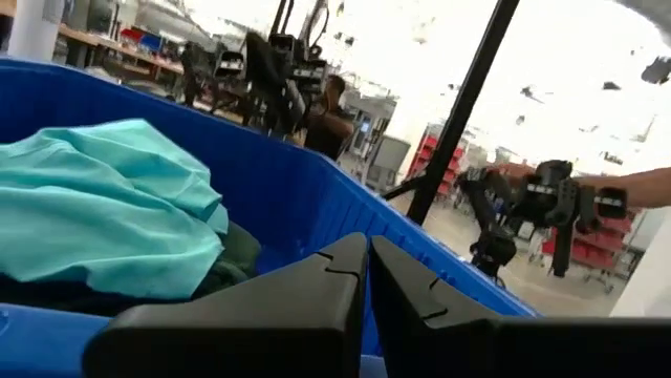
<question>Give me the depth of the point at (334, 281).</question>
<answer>About 0.071 m.</answer>
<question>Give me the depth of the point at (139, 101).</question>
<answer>About 0.467 m.</answer>
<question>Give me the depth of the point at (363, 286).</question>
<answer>About 0.071 m.</answer>
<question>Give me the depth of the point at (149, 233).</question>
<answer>About 0.230 m.</answer>
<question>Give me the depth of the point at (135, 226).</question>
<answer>About 0.230 m.</answer>
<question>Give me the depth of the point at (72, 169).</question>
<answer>About 0.235 m.</answer>
